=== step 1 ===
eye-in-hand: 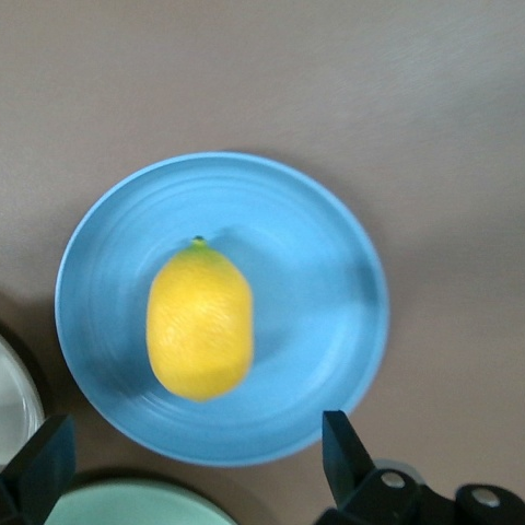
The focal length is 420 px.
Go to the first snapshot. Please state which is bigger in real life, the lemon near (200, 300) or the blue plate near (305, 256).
The blue plate.
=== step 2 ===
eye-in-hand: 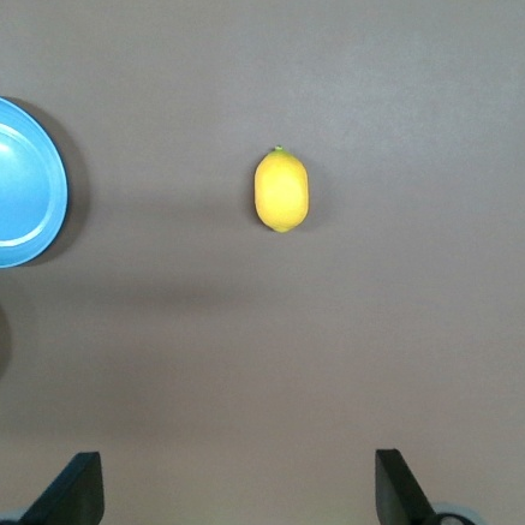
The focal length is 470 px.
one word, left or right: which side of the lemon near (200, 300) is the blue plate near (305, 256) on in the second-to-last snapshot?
Right.
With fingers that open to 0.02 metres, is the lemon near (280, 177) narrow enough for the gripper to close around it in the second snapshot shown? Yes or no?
No.
